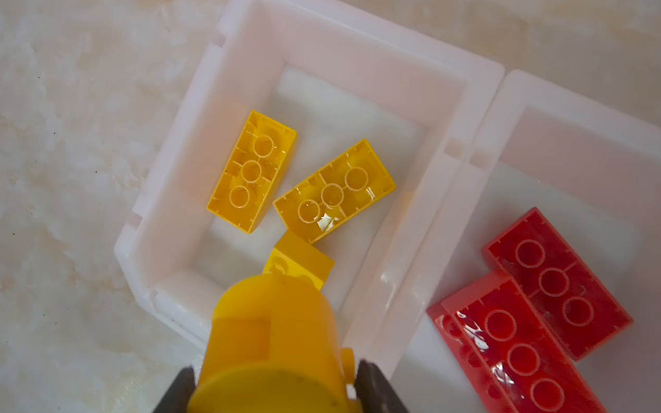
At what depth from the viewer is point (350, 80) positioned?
20.4 cm

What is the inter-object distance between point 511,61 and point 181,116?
0.192 meters

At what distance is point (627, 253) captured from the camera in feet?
0.704

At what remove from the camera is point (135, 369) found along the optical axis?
232 mm

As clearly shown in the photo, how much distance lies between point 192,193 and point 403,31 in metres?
0.126

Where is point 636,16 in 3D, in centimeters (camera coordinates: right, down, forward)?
(16.7, -10.0, 22.0)

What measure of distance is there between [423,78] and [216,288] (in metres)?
0.167

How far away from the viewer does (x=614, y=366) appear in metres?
0.191

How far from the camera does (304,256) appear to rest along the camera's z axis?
19.2 centimetres

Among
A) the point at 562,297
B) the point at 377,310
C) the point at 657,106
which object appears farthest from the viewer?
the point at 657,106

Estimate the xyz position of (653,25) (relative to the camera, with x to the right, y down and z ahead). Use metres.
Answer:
(0.174, -0.095, 0.220)

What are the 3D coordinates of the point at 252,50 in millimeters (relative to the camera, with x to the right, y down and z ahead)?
(-42, -77, 175)

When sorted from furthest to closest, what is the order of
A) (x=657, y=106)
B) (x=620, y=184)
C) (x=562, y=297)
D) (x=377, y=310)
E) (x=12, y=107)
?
(x=12, y=107), (x=657, y=106), (x=562, y=297), (x=620, y=184), (x=377, y=310)

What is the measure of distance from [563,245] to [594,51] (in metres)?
0.109

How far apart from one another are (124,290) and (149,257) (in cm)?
9.0

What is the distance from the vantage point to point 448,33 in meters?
0.225

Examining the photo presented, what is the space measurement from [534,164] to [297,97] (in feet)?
0.452

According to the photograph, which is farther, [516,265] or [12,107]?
[12,107]

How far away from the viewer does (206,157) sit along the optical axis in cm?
18.1

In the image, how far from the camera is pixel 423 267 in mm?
144

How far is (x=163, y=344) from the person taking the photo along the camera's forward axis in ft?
0.760

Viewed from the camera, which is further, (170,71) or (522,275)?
(170,71)

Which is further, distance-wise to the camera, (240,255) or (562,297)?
(240,255)
